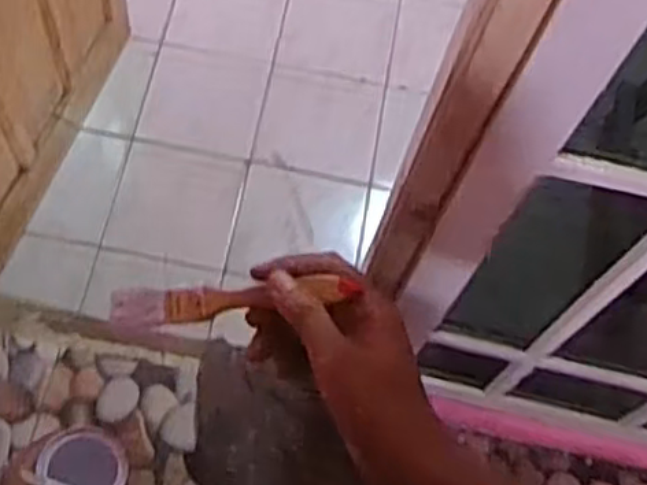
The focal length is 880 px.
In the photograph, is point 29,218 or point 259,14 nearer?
point 29,218

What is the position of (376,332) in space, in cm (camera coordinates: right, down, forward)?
(2.9, 5.0, 50.4)

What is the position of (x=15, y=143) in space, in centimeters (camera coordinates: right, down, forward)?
(-67.0, -21.6, 185.6)

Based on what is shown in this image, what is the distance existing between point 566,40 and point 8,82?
4.418 feet

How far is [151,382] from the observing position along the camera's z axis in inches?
64.37

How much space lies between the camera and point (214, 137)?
2248 mm

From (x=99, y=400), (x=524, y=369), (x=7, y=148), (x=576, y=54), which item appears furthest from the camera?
(x=7, y=148)

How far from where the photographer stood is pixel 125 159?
7.292 ft

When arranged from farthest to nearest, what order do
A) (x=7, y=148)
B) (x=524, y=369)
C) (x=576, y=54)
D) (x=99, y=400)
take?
1. (x=7, y=148)
2. (x=99, y=400)
3. (x=524, y=369)
4. (x=576, y=54)

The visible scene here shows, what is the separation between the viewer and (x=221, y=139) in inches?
88.41

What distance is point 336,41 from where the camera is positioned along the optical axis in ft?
7.700

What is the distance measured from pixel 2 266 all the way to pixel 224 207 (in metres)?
0.550

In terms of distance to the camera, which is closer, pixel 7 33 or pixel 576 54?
pixel 576 54

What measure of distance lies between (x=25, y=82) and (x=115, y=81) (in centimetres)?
51.3

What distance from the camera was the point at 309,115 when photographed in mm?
2265

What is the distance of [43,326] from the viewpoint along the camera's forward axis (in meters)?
1.672

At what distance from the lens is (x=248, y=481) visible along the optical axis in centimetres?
156.3

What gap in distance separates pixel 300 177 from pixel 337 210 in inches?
5.17

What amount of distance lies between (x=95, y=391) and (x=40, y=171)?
703mm

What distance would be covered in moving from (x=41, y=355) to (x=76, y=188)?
0.660m

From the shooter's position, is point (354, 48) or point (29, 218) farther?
point (354, 48)

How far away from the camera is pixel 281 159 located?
2213 millimetres

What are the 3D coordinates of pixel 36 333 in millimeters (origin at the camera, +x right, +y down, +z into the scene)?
(-551, 176, 1651)
